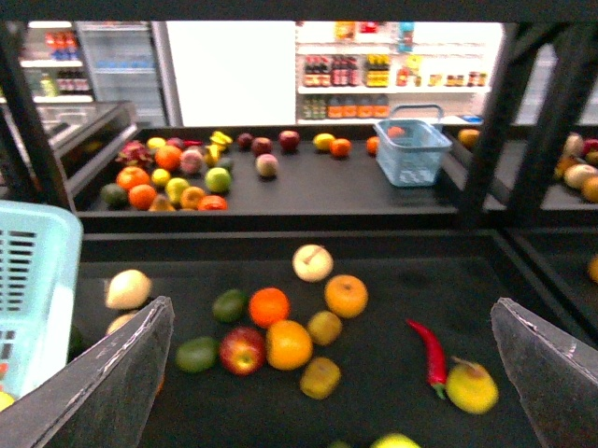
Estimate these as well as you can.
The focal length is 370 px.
> In three-dimensional space, how far apart are the red chilli pepper at x=434, y=357 and the red apple at x=242, y=351 (cm)?
36.2
> How far into the scene is the red apple at x=242, y=351, counting from the camera (cm)?
66.9
> Please tell me the depth of the pale round stemmed fruit at x=313, y=263 as seen from the camera. In cm, please.
90.5
> Distance from camera to the red chilli pepper at x=434, y=357: does it exceed 40 cm? Yes or no?
yes
